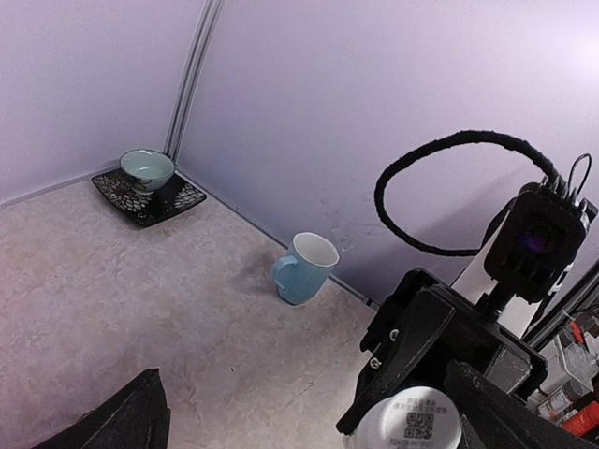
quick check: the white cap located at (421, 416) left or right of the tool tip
With the gripper as reference, the white cap located at (421, 416) sits to the right.
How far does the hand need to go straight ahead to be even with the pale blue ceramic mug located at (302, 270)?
Ignoring sideways offset, the pale blue ceramic mug located at (302, 270) is ahead of the fingertips along the gripper's pointing direction by 15 inches.
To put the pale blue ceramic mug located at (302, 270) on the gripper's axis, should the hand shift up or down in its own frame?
To aim directly at the pale blue ceramic mug located at (302, 270), the end effector must shift, in its own frame, down.
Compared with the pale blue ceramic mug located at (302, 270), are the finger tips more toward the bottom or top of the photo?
The finger tips are closer to the bottom edge than the pale blue ceramic mug located at (302, 270).
